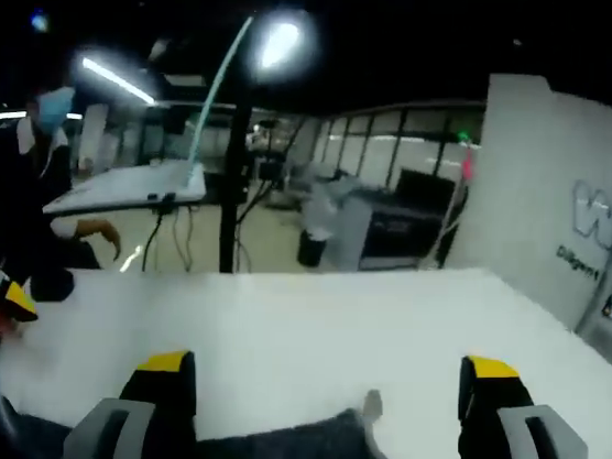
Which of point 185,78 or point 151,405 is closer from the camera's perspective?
point 151,405

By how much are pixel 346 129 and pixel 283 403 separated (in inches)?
225.69

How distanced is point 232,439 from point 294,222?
3.339m

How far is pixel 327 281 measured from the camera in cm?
39.2

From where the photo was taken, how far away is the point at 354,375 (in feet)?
0.660

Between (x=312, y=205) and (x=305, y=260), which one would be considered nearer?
(x=305, y=260)

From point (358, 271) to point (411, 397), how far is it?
1852 millimetres

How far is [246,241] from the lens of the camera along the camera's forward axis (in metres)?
2.537

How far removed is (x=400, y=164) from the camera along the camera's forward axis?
374.5cm

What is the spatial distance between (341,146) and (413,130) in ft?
7.103

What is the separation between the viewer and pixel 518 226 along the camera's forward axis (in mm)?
1486

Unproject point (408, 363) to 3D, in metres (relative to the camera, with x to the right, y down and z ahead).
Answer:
(0.121, 0.157, 0.223)

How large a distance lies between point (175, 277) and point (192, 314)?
0.091 m

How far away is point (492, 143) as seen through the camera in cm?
167.5

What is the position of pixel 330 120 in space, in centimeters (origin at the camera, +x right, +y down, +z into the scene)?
(60.0, -286.7, 561.4)

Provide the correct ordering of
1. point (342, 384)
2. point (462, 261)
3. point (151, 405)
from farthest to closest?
1. point (462, 261)
2. point (342, 384)
3. point (151, 405)

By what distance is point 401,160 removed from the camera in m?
3.721

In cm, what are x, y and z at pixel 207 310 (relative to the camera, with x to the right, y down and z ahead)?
(-12.4, 9.8, 25.9)

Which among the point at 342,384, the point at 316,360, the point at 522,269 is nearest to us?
the point at 342,384

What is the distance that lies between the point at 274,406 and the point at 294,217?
11.762 ft

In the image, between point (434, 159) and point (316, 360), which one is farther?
point (434, 159)

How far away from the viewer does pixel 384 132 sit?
410.5 cm

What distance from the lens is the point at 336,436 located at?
0.123m
